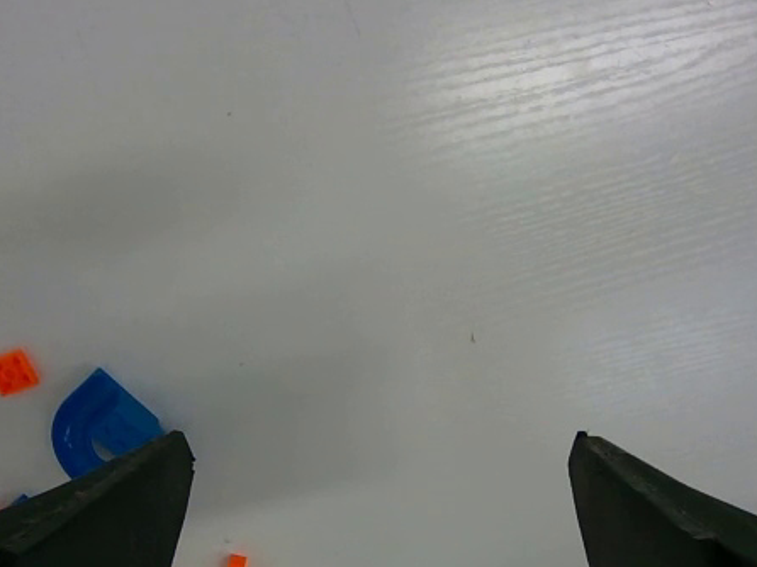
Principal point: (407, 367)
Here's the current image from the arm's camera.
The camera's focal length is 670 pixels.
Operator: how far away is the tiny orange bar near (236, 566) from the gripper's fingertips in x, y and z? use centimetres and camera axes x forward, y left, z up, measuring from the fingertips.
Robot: [15.9, 7.2, -7.4]
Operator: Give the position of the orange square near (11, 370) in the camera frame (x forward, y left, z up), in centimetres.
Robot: [27.3, 16.4, -0.1]
